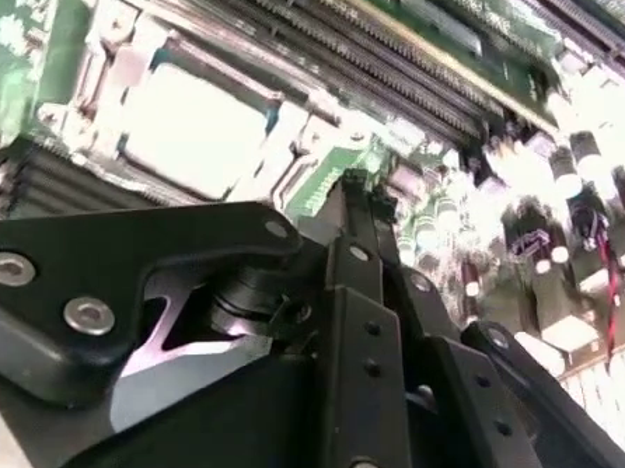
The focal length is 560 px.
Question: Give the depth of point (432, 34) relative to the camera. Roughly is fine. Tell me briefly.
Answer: From the lens, point (432, 34) is about 133 millimeters away.

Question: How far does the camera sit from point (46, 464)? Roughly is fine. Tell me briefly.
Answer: From where the picture was taken, point (46, 464) is about 63 millimeters away.

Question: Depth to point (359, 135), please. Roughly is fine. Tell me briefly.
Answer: The distance between the lens and point (359, 135) is 187 millimeters.

